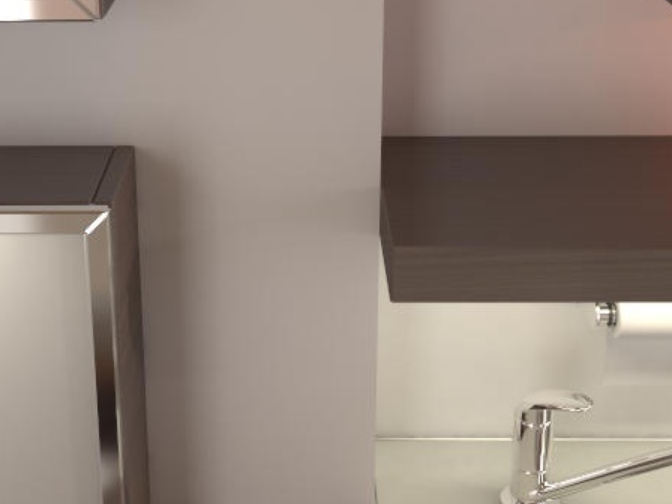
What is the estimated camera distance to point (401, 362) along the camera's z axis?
1466 mm

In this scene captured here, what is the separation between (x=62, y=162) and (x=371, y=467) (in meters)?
0.44

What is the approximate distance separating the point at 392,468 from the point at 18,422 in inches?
18.2

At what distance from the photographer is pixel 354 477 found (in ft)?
4.41

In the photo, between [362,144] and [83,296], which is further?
[362,144]

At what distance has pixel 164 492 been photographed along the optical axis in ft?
4.42

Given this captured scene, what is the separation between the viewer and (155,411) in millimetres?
1312

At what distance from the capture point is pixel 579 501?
4.57 feet

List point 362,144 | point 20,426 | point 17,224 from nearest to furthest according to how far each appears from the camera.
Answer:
point 17,224
point 20,426
point 362,144

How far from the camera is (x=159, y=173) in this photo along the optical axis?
122 centimetres

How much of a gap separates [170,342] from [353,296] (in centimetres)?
18

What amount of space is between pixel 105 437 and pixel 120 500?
6cm

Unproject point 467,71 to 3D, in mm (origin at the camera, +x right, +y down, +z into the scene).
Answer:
(132, -183, 1342)

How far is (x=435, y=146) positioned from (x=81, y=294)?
0.42 m

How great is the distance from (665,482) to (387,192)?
47 cm

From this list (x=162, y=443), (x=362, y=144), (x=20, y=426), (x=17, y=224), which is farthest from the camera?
(x=162, y=443)

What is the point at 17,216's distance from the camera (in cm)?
105

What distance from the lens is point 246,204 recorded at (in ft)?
4.04

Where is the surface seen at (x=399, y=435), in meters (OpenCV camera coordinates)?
(0.07, 0.20, 1.50)

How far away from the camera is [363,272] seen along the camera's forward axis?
4.14 ft

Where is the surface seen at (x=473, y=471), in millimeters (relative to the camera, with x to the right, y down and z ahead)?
(145, 233, 1442)

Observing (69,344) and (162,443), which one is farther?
(162,443)

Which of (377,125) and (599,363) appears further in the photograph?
(599,363)
